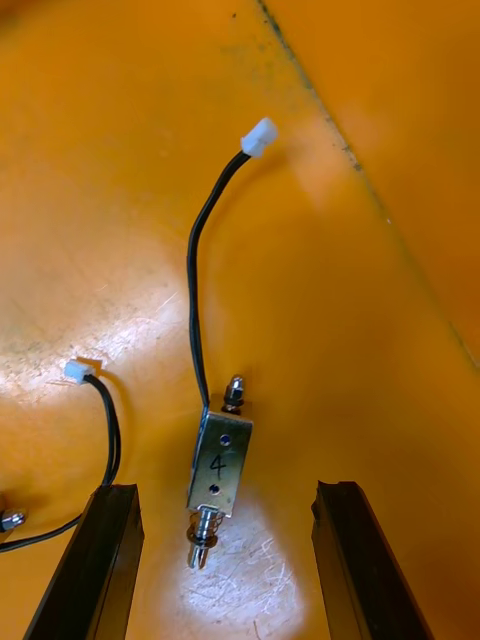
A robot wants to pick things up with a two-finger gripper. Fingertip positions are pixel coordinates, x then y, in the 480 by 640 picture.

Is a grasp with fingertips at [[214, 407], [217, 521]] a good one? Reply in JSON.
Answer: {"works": false, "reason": "too_narrow"}

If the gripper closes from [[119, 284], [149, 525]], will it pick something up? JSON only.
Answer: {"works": false, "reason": "misses"}

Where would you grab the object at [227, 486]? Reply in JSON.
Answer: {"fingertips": [[157, 454], [273, 475]]}

